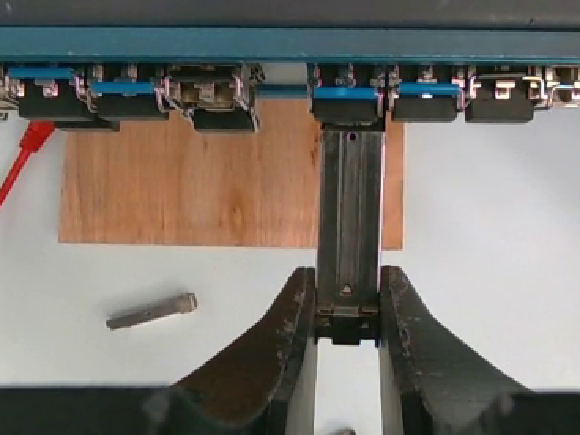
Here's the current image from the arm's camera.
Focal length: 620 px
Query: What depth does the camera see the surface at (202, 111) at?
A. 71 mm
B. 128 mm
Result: B
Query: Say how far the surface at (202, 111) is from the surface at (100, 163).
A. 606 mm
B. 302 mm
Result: B
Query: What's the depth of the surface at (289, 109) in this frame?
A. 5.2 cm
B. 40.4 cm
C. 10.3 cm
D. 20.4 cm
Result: B
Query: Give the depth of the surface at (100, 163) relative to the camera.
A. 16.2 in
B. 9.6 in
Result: A
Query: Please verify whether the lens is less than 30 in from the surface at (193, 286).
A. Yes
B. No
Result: A
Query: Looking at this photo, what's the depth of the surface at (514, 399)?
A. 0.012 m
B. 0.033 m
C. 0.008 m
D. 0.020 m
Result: B
